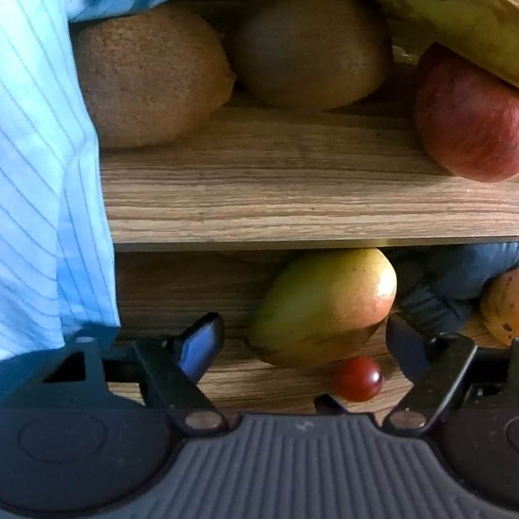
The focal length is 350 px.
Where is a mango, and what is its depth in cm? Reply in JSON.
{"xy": [329, 299], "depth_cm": 13.8}
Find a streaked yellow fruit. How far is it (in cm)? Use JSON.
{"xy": [478, 20], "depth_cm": 8.1}
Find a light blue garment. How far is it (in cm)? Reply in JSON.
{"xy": [19, 244], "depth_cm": 5.5}
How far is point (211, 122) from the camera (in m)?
0.127
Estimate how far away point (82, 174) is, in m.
0.071
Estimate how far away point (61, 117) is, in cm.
5.7
